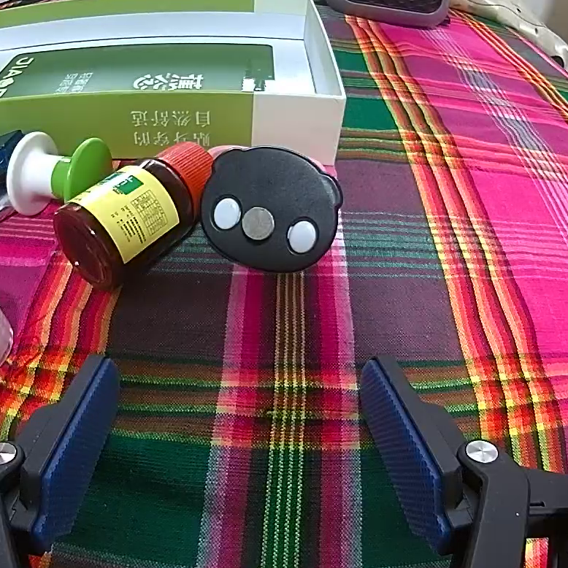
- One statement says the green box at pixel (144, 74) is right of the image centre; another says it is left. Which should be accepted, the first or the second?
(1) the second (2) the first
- (1)
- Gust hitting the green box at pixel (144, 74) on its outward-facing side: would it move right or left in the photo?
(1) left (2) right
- (2)
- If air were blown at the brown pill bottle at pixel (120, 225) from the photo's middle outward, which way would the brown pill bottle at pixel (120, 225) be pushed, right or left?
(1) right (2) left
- (2)
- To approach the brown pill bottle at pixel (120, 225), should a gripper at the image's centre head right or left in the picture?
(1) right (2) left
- (2)
